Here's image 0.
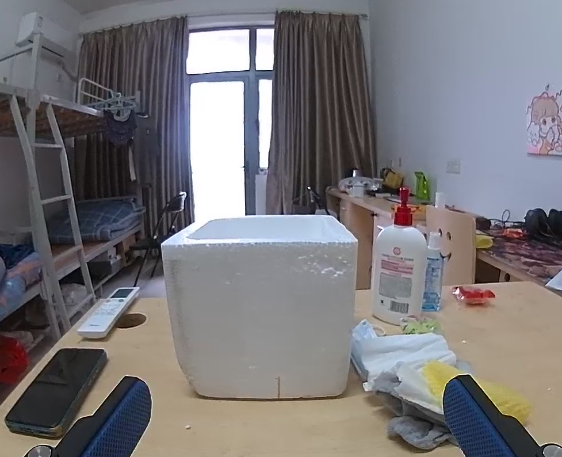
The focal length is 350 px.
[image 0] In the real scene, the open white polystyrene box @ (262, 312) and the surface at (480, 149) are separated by 6.3 ft, point to point.
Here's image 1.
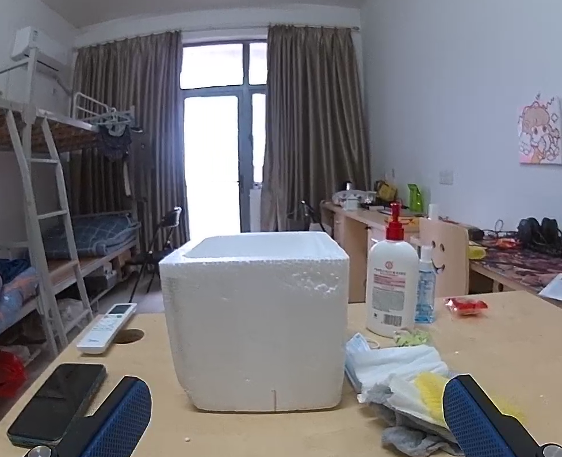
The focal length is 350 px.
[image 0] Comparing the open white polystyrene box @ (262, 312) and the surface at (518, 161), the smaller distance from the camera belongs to the open white polystyrene box @ (262, 312).
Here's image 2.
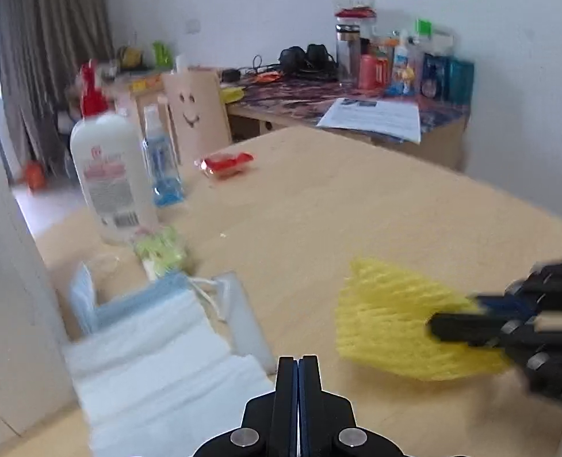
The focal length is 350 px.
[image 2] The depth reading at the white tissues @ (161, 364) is 0.7 ft.
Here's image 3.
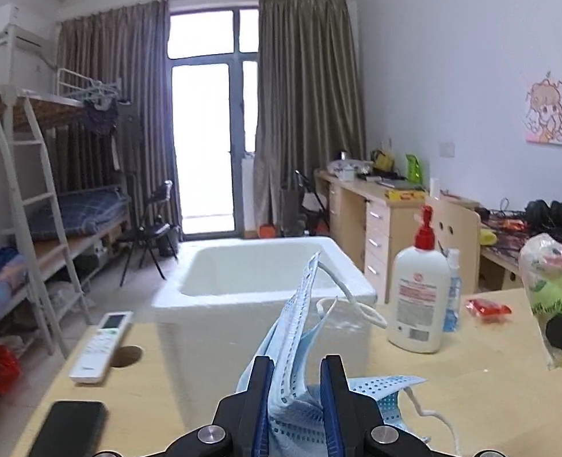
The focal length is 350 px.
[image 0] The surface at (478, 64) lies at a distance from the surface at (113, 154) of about 11.3 ft.
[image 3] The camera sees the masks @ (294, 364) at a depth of 0.4 ft.
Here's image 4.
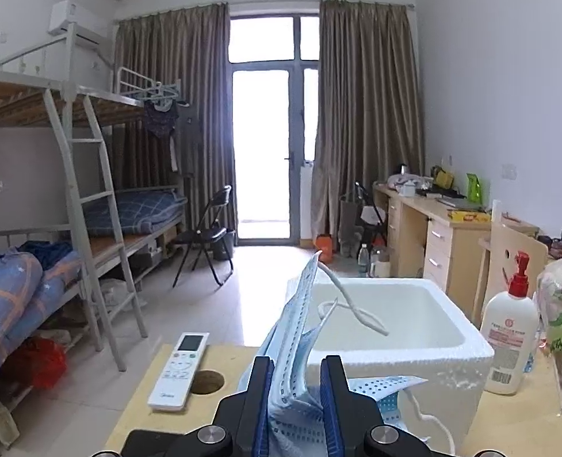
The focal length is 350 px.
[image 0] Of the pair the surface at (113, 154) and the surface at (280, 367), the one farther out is the surface at (113, 154).
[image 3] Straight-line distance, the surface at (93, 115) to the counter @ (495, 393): 9.5 ft.
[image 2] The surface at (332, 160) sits 1.7 ft from the camera.
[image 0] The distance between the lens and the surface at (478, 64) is 5.4 ft.
